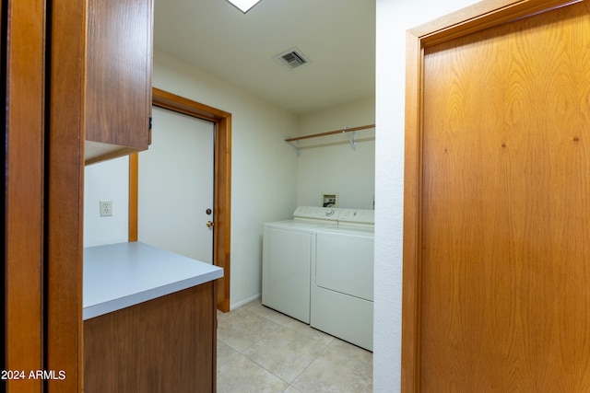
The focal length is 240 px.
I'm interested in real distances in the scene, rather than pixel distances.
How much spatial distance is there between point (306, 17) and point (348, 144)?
1487mm

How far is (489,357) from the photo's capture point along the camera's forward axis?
100cm

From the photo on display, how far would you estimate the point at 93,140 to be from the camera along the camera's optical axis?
26.1 inches

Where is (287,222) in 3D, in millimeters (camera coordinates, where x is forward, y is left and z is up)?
(2760, 91, -299)

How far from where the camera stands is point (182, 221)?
7.29ft

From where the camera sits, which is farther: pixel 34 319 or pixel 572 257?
pixel 572 257

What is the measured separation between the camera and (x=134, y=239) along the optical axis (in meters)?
1.76

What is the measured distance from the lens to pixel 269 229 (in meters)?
2.56

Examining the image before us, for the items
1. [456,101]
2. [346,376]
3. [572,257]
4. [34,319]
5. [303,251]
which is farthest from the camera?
[303,251]

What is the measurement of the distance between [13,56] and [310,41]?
1.80 meters

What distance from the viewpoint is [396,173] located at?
1186 millimetres

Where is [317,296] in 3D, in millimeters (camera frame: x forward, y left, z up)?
(2174, -206, -918)

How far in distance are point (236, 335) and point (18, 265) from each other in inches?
81.0

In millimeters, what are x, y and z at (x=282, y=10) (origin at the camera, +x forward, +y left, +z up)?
(1472, 77, 1152)

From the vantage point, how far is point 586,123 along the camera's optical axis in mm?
854

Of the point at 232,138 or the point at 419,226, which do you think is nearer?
the point at 419,226

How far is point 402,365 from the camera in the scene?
1.14 metres

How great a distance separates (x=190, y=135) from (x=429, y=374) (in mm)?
2445

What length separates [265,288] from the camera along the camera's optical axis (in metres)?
2.58

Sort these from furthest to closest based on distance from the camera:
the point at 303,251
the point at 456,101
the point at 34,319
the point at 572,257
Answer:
the point at 303,251, the point at 456,101, the point at 572,257, the point at 34,319

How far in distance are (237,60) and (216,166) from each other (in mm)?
1005

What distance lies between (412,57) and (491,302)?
3.76 ft
